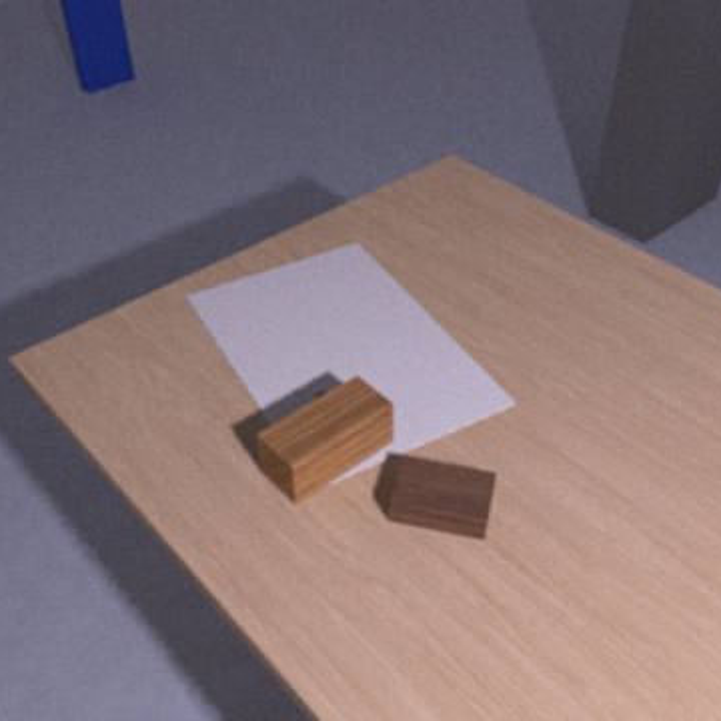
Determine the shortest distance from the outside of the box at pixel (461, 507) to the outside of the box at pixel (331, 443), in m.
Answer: 0.044
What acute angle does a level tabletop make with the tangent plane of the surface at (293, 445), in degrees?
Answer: 0
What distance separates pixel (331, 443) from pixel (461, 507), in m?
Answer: 0.156
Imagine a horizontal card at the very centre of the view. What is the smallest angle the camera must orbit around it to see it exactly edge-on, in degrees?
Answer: 42
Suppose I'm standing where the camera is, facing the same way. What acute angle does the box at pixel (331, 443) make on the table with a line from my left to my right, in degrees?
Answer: 41
